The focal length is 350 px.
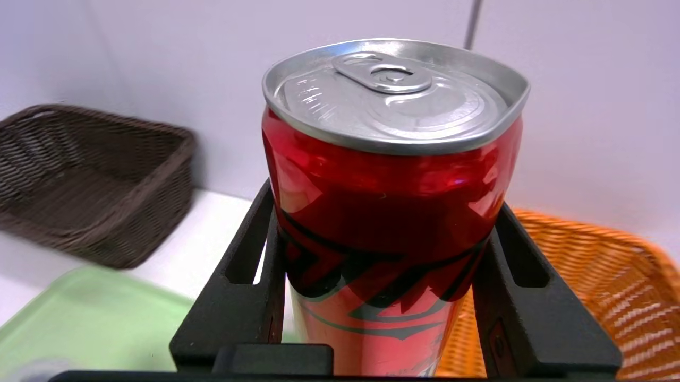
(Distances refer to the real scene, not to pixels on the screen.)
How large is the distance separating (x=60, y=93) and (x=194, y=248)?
0.306 meters

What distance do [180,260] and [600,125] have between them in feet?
1.520

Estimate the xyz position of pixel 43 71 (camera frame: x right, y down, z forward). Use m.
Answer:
(-0.414, -0.170, 0.474)

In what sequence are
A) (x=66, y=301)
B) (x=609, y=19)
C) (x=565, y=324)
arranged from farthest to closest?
1. (x=66, y=301)
2. (x=609, y=19)
3. (x=565, y=324)

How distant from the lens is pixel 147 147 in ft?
1.546

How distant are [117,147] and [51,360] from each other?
28.4 cm

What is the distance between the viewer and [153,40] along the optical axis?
0.379m

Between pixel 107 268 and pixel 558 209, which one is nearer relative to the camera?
pixel 558 209

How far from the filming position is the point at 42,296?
0.386 meters

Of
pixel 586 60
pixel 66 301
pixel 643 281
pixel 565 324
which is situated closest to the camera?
pixel 565 324

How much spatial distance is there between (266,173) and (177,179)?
0.109 meters

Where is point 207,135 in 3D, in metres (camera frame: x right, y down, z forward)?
(-0.172, -0.075, 0.440)

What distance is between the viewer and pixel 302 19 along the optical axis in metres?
0.311

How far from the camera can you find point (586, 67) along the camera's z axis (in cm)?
26.2

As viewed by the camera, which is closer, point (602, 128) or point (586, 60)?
point (586, 60)

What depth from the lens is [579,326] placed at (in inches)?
2.78

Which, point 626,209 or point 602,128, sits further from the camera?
point 626,209

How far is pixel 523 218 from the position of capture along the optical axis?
34.9cm

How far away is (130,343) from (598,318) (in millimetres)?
467

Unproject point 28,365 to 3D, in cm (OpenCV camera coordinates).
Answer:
(-30.0, 16.5, 32.8)

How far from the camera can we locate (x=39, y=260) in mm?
429

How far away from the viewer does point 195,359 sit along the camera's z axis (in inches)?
2.63

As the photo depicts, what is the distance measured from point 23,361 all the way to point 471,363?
1.402 ft
